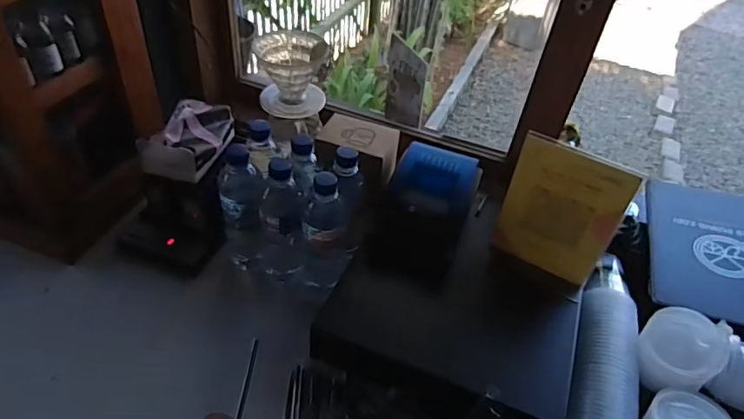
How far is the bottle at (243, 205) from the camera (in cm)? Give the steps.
Endpoints: (240, 143), (240, 267)
True span ≈ 18.7 cm
Span in pixels = 267 - 143 = 124 px
Focal length ≈ 510 px
Depth = focal length · true span / span in pixels = 510 · 18.7 / 124 = 76.9 cm
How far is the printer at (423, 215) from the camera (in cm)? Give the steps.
Endpoints: (444, 149), (401, 274)
True span ≈ 20.0 cm
Span in pixels = √((444 - 401)² + (274 - 149)²) = 132 px
Depth = focal length · true span / span in pixels = 510 · 20.0 / 132 = 77.3 cm
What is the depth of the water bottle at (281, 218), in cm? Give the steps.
Endpoints: (283, 158), (279, 279)
True span ≈ 17.9 cm
Span in pixels = √((283 - 279)² + (279 - 158)²) = 121 px
Depth = focal length · true span / span in pixels = 510 · 17.9 / 121 = 75.4 cm
